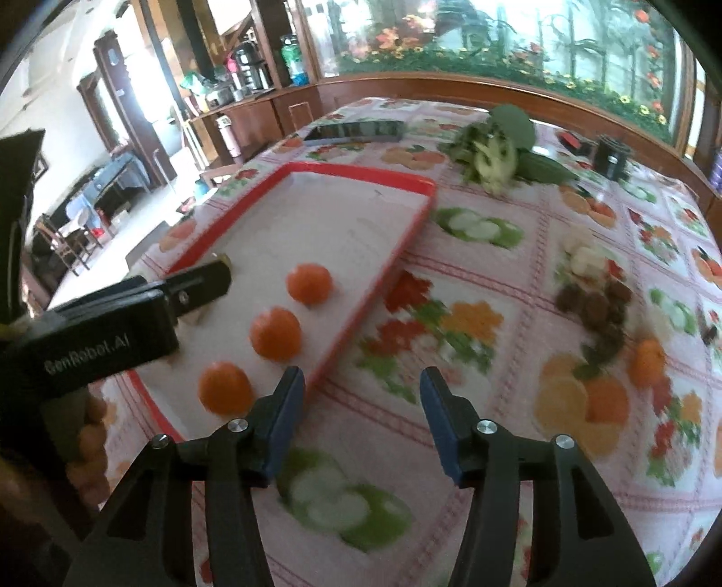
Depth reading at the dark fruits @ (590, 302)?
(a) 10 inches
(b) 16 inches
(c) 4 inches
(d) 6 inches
(d)
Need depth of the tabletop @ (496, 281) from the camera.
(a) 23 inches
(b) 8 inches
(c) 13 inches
(b)
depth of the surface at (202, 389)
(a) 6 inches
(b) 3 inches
(a)
